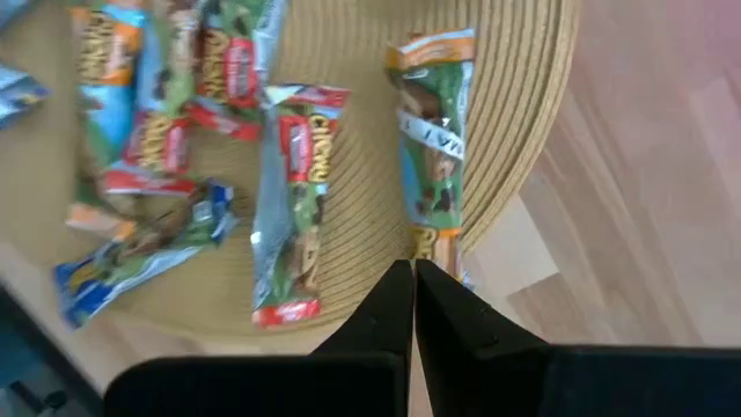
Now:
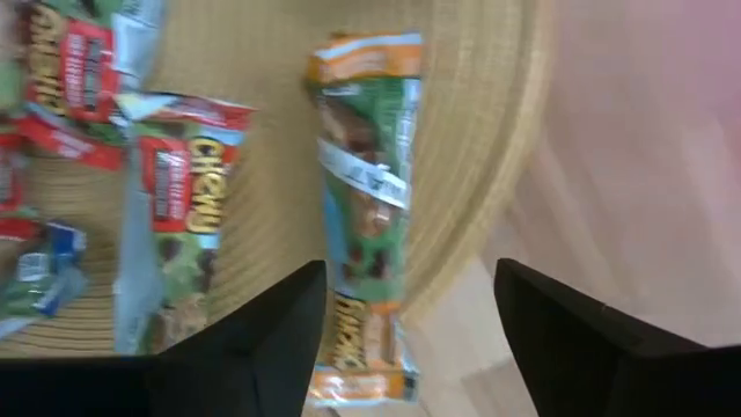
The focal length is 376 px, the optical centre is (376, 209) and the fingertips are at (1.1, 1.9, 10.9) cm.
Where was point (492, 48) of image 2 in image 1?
[529, 33]
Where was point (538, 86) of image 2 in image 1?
[565, 60]
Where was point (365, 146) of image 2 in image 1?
[434, 114]
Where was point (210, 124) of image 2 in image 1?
[321, 104]
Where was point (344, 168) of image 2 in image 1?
[418, 131]
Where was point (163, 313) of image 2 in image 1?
[294, 240]
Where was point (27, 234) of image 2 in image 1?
[193, 190]
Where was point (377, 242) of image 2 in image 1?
[445, 185]
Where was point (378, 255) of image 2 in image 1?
[445, 194]
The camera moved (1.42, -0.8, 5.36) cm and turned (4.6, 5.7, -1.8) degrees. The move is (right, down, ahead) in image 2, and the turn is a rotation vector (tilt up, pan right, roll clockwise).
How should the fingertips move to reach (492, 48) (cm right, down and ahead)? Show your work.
In image 1: (529, 33)
Lens distortion: small
With the camera's turn undone = (529, 33) rotated by (-4.6, -5.7, 1.8) degrees = (487, 78)
Shift in y = 78 - 48 = 30 px
Pixels from centre = 78 - 209 = -131 px
Depth = (focal length × move down - pixels from centre × move ahead) / shift = (376 × (-0.8) - (-131) × 5.36) / 30 = (-300.8 - (-702.16)) / 30 = 401.36 / 30 = 13.4 cm
Right of the camera = (x - centre x) × depth / focal length = (492 - 376) × 13.4 / 376 = 4.1 cm
Down from the camera = (y - centre y) × depth / focal length = (48 - 209) × 13.4 / 376 = -5.7 cm
Offset = (right, down, depth) - fingertips = (4.1, -5.7, 13.4) - (1.1, 1.9, 10.9) = (3.0, -7.6, 2.5) cm
Would closing now pinch that exact spot? no
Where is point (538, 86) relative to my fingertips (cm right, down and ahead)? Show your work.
In image 1: (565, 60)
Lens distortion: small
With the camera's turn undone = (565, 60) rotated by (-4.6, -5.7, 1.8) degrees = (520, 104)
Shift in x = 520 - 538 = -18 px
Pixels from centre = 520 - 376 = 144 px
Depth = (focal length × move right - pixels from centre × move ahead) / shift = (376 × 1.42 - 144 × 5.36) / (-18) = (533.92 - 771.84) / (-18) = -237.92 / (-18) = 13.2 cm
Right of the camera = (x - centre x) × depth / focal length = (538 - 376) × 13.2 / 376 = 5.7 cm
Down from the camera = (y - centre y) × depth / focal length = (86 - 209) × 13.2 / 376 = -4.3 cm
Offset = (right, down, depth) - fingertips = (5.7, -4.3, 13.2) - (1.1, 1.9, 10.9) = (4.6, -6.2, 2.3) cm
Would closing now pinch that exact spot? no
